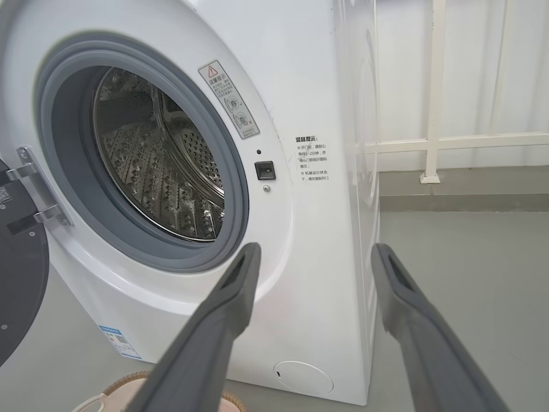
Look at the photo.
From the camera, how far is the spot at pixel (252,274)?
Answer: approx. 8.9 cm
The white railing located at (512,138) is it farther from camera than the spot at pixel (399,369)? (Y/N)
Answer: Y
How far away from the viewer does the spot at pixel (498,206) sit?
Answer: approx. 85.2 cm
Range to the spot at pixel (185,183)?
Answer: approx. 74.6 cm
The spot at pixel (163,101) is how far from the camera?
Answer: approx. 67.3 cm
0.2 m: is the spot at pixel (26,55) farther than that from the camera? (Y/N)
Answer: Y
